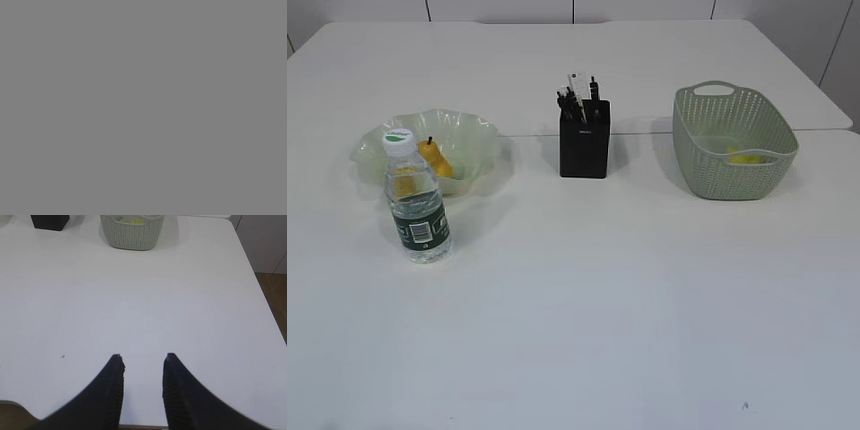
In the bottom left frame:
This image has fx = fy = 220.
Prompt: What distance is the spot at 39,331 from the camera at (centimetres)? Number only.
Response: 38.4

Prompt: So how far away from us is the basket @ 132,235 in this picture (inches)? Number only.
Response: 20.1

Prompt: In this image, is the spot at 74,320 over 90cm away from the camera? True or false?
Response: False.

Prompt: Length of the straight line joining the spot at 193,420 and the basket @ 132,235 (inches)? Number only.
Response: 19.6

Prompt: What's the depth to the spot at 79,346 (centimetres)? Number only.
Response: 37.0

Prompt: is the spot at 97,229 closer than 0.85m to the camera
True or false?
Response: True.

